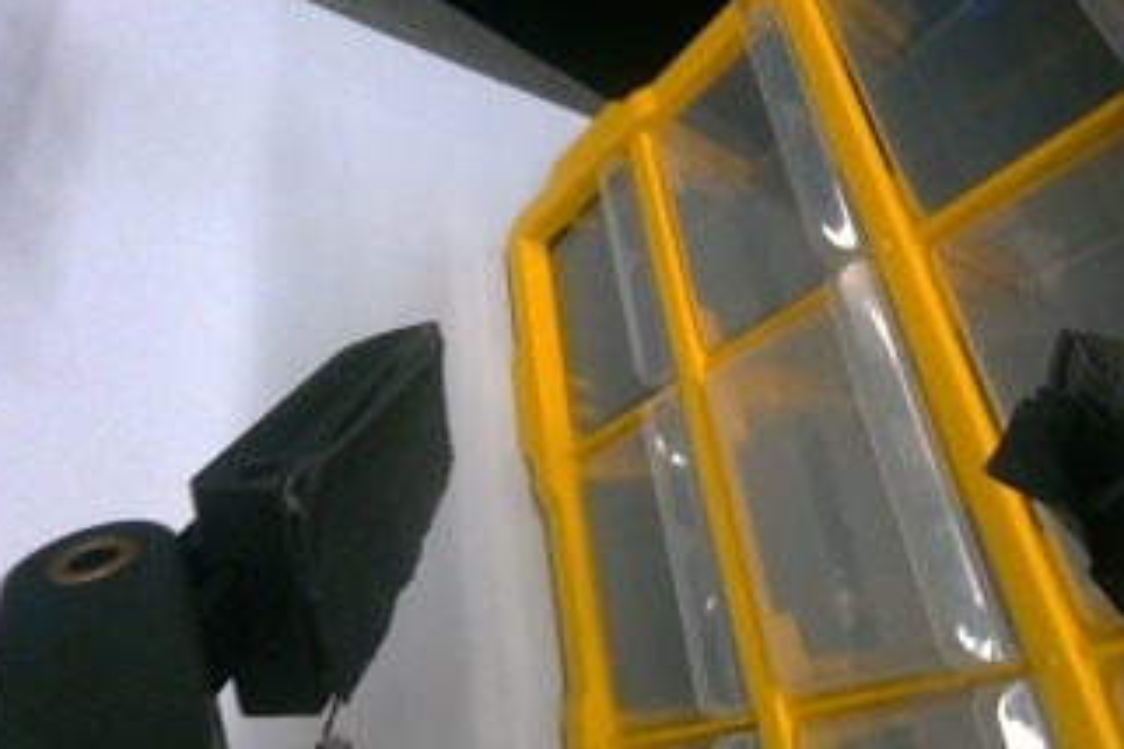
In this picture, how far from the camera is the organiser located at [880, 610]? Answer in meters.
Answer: I'd estimate 0.223 m.
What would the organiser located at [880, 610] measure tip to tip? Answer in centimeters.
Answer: I'd say 11.6 cm.
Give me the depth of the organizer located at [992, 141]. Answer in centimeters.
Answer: The organizer located at [992, 141] sits about 22.4 cm away.
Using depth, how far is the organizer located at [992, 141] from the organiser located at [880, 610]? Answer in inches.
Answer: ~5.6 in
